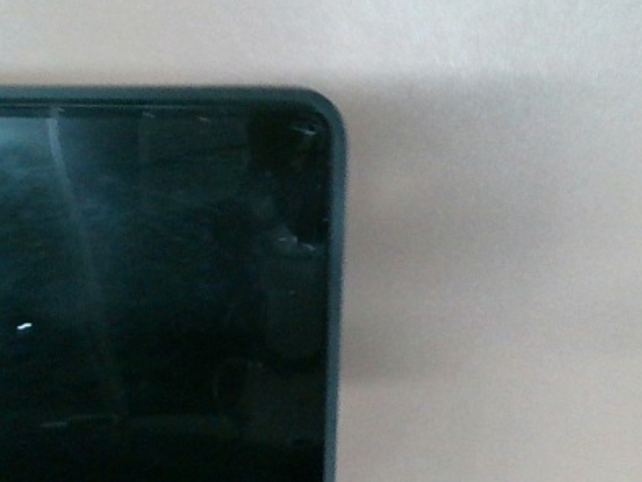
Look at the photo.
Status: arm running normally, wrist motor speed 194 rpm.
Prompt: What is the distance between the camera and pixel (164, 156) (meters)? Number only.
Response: 0.283

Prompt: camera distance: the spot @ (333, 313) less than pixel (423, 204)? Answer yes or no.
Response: Yes

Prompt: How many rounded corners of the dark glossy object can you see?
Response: You can see one rounded corner.

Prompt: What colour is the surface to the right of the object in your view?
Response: Pale pinkish beige

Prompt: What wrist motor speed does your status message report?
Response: 194 rpm

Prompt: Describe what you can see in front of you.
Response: A dark, glossy, flat object with a rounded corner and a thin rim fills the left part of the view, with faint reflections on it. Around it is a plain, pale surface with soft shadows.

